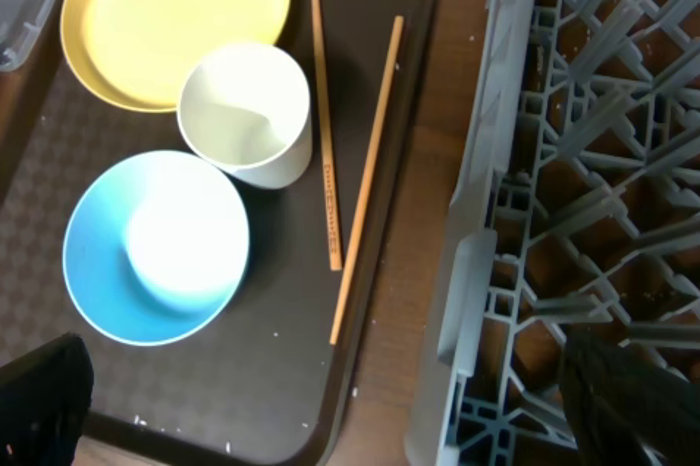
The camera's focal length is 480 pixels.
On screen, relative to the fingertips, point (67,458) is lower.
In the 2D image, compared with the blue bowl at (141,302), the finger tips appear lower.
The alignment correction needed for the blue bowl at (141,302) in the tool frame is 119 mm to the left and 125 mm down.
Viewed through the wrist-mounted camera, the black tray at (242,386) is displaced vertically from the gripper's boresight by 166 mm down.
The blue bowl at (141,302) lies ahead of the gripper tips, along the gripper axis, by 191 mm.
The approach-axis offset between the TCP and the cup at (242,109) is 254 mm.
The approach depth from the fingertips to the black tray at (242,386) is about 158 mm.
